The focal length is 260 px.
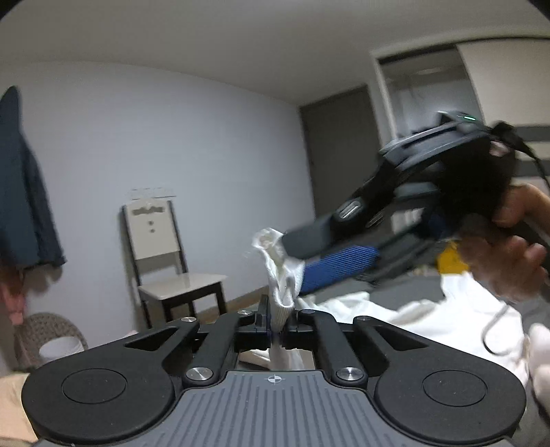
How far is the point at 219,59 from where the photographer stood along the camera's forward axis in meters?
1.766

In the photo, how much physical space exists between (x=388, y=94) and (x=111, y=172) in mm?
2350

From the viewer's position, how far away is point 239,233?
7.149 feet

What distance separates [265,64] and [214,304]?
212.5cm

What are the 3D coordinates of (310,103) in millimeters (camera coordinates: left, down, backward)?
(-445, -1726, -2880)

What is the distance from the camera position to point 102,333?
51.70 inches

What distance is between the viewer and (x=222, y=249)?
2.046m

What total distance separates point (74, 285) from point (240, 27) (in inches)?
81.17

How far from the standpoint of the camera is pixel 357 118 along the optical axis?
2567mm

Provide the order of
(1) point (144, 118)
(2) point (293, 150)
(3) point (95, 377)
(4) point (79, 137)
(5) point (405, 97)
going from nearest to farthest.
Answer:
1. (3) point (95, 377)
2. (4) point (79, 137)
3. (1) point (144, 118)
4. (5) point (405, 97)
5. (2) point (293, 150)

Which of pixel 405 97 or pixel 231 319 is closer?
pixel 231 319

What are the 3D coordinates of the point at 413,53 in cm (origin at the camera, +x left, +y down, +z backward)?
(-129.4, -176.8, -169.5)

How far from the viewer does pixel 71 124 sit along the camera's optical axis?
1175mm

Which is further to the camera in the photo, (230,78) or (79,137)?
(230,78)

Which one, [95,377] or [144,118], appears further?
[144,118]

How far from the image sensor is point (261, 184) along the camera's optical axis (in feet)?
7.933

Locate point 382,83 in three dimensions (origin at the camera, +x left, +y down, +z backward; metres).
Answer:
(-0.957, -1.422, -1.871)

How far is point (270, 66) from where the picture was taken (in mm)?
2011

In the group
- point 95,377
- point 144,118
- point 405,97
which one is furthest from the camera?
point 405,97

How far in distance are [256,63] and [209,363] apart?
8.128ft

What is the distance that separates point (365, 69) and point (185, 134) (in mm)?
1901

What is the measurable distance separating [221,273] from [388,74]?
2.495 m

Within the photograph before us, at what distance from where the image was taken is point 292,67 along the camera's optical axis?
80.83 inches
